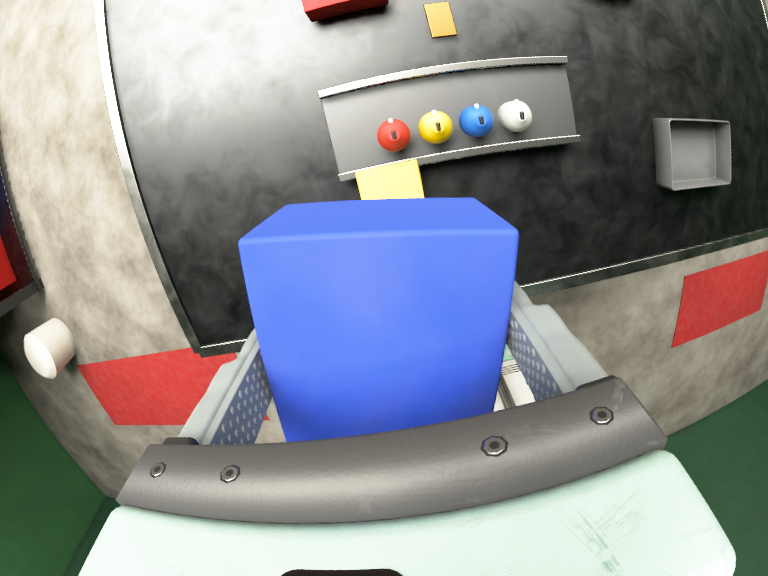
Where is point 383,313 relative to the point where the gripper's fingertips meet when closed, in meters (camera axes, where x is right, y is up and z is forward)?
(0.000, 0.007, -0.037)

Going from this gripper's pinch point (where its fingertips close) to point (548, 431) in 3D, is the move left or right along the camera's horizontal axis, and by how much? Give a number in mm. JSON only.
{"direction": "right", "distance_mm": 29}

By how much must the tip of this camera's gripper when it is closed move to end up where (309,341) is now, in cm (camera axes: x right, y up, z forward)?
(-2.6, -0.4, -3.2)

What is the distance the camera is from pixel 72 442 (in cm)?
217.8

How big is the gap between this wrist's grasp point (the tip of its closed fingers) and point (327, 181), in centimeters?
42.3

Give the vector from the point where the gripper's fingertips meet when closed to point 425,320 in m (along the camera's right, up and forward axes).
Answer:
(0.014, 0.004, -0.036)

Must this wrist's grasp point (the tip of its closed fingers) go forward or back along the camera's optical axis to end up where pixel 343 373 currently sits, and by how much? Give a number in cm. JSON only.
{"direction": "back", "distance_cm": 2.7}

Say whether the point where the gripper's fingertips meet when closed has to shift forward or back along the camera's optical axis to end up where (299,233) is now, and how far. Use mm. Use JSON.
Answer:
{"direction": "back", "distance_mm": 45}

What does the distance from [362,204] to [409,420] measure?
0.300 feet

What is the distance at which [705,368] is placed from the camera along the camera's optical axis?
1785 millimetres

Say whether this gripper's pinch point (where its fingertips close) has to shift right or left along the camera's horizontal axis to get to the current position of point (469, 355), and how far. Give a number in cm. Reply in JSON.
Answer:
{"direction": "right", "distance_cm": 3.1}

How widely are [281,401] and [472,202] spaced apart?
11.4 centimetres

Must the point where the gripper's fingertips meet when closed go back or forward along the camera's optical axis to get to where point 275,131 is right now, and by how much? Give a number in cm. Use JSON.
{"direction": "forward", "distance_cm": 33.9}

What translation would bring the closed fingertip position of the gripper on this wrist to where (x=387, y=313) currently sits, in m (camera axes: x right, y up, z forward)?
(0.001, 0.007, -0.037)

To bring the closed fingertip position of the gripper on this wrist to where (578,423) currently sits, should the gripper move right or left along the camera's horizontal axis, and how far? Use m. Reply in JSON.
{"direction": "right", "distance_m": 0.035}

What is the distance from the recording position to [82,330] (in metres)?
1.65

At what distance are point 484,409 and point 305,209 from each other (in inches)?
4.36

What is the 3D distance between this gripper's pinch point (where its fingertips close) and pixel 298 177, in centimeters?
43.5

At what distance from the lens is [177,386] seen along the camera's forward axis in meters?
1.78

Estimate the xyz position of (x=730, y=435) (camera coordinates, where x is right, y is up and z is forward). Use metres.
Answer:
(2.879, -1.226, 1.726)
